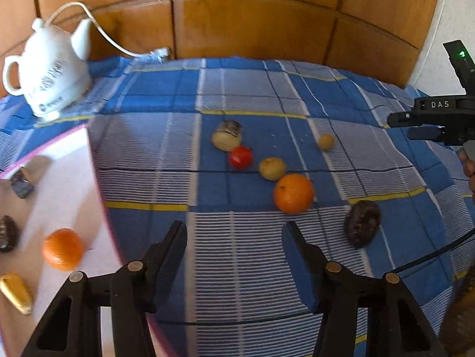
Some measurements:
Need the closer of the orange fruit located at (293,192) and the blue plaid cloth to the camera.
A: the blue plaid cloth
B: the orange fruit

A

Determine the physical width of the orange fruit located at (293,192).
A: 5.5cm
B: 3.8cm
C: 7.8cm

B

